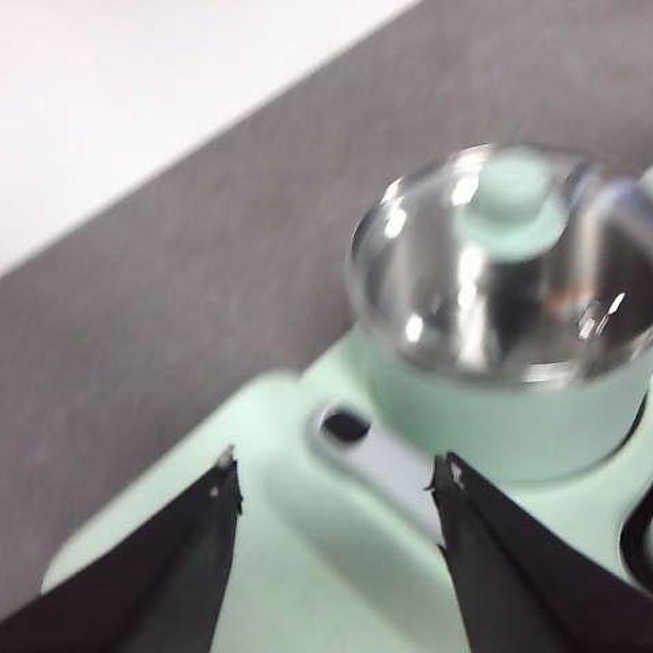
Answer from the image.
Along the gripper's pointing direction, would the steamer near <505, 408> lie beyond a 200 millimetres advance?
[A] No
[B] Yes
[A] No
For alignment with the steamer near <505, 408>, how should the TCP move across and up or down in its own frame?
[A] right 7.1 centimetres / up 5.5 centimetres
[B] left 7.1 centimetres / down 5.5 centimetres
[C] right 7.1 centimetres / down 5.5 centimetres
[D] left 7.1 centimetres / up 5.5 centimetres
[C] right 7.1 centimetres / down 5.5 centimetres
